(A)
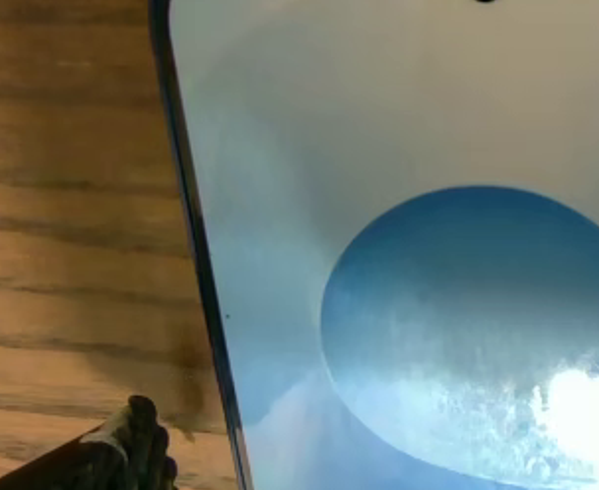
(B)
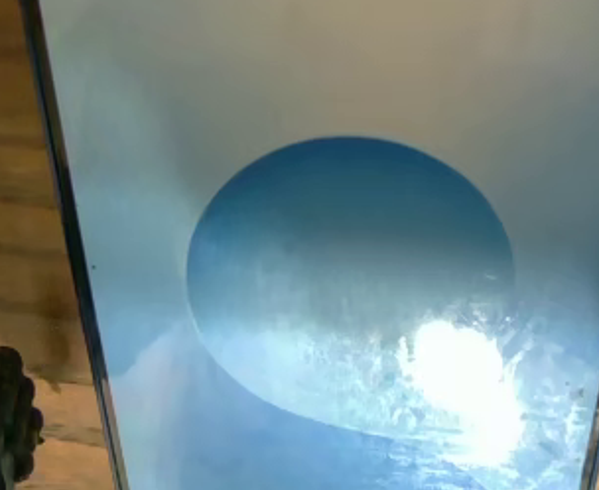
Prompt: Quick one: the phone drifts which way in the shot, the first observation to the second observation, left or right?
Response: left

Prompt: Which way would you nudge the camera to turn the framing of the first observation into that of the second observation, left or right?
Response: right

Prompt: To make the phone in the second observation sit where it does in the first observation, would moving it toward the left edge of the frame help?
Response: no

